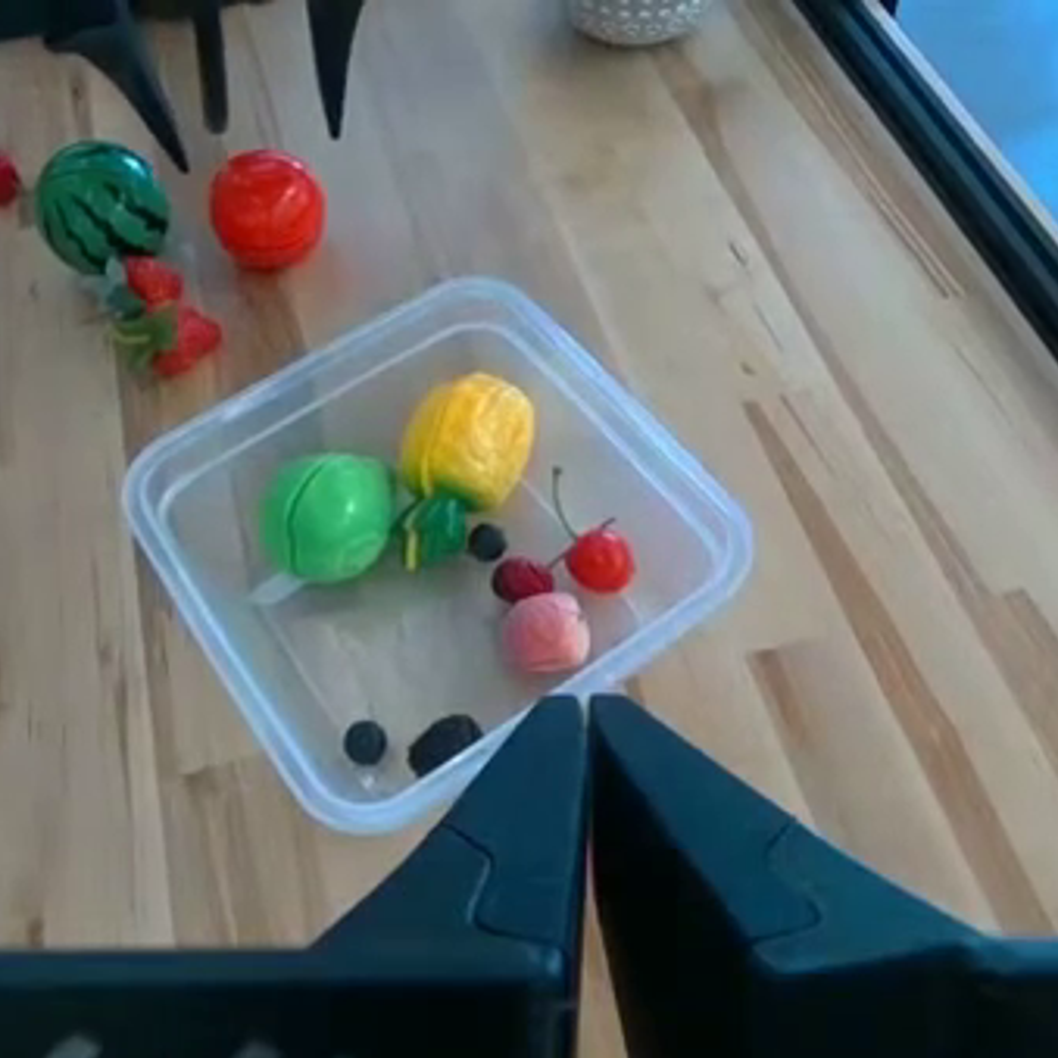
Input: Which direction would be a mistaken instruction for sliding from the green round fruit at x=323, y=513 over to the small red cherry at x=600, y=563 in this image, left or right?
Output: Left
Input: If the gripper drifted off the green round fruit at x=323, y=513 and ended up over the pink ball, which way did it drift, left or right?
Output: Right
